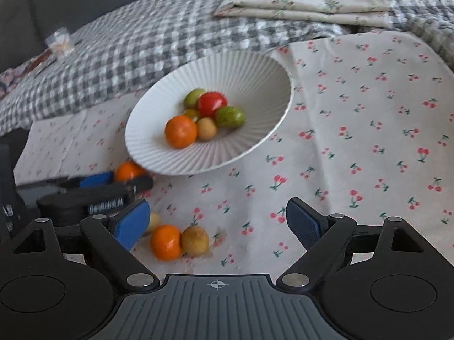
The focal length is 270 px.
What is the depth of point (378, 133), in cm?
24.5
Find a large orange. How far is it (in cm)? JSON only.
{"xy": [165, 238], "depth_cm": 22.2}
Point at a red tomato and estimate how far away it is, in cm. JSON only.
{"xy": [209, 102], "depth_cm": 32.3}
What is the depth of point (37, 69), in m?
0.780
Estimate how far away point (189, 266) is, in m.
0.223
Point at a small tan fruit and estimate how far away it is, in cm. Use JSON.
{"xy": [195, 241], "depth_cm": 21.9}
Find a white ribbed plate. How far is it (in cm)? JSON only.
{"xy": [254, 83], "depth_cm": 33.6}
